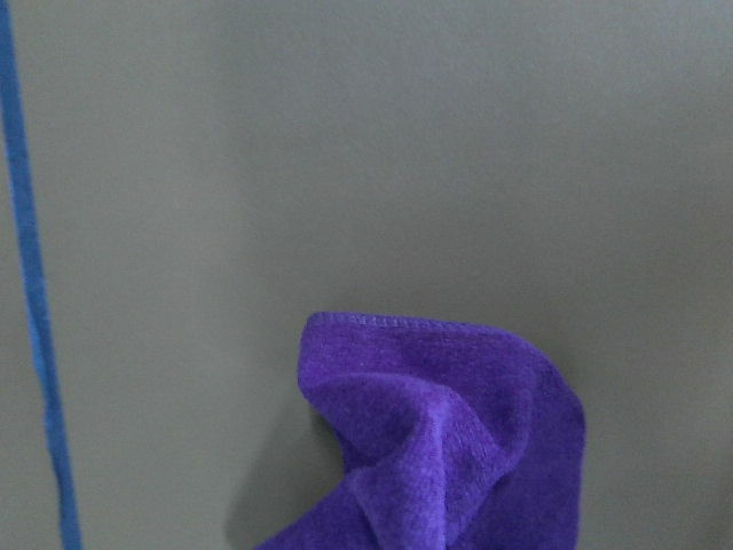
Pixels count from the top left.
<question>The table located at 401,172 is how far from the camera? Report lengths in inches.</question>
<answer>8.8</answer>
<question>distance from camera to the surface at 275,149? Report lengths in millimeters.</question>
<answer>229</answer>
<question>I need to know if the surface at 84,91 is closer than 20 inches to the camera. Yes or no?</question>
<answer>Yes.</answer>
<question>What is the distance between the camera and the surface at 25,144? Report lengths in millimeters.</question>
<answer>240</answer>
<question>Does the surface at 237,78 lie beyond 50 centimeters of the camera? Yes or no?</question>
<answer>No.</answer>
